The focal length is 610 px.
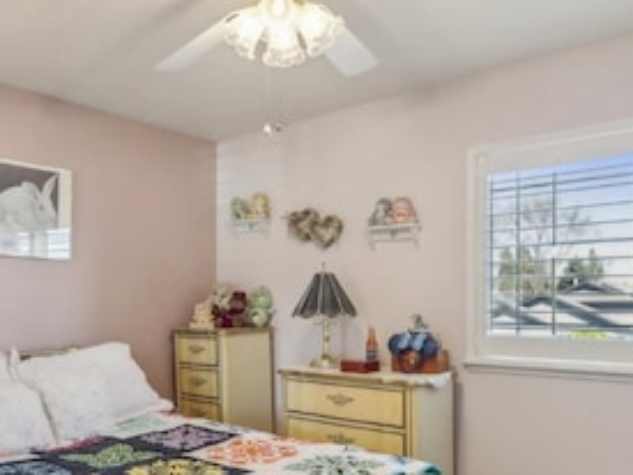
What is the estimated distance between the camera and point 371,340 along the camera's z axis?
3348 mm

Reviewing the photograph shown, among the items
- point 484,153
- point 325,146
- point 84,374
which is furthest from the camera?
point 325,146

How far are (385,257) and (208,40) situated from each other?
1.81 metres

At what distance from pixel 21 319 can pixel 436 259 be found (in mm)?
2242

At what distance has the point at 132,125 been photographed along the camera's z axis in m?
3.82

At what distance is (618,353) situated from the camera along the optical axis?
2829 mm

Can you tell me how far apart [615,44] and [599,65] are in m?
0.10

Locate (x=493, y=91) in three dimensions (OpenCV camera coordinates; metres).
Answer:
(0.84, -0.69, 3.25)

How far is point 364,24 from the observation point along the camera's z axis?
2671 mm

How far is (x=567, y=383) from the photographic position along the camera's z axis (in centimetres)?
291

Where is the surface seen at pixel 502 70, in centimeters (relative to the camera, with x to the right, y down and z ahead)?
(88, -79, 323)

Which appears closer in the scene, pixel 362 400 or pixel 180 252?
pixel 362 400

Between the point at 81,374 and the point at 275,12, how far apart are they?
1.84m

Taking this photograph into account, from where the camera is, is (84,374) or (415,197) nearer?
(84,374)

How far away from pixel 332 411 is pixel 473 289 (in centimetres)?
95

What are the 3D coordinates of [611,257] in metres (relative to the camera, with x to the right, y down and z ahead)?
(1.28, 0.11, 2.90)

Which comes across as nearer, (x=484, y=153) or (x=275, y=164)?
(x=484, y=153)

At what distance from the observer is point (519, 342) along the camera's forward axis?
308 cm

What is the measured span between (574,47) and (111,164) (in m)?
2.50

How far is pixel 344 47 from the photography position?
84.4 inches

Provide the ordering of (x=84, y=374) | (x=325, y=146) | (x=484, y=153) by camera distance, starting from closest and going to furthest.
(x=84, y=374) < (x=484, y=153) < (x=325, y=146)

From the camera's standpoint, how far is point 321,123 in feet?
12.7

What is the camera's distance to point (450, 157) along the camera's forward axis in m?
3.36
